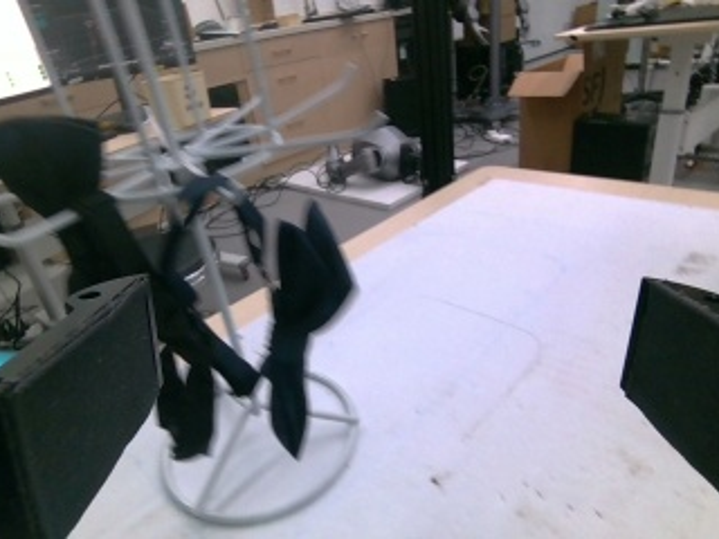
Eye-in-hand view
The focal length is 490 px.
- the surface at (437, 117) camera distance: 149 cm
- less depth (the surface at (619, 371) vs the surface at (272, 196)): the surface at (619, 371)
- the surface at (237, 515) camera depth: 29 cm
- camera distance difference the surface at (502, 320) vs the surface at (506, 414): 10 cm
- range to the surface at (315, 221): 20 cm
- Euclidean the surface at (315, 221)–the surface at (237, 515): 20 cm
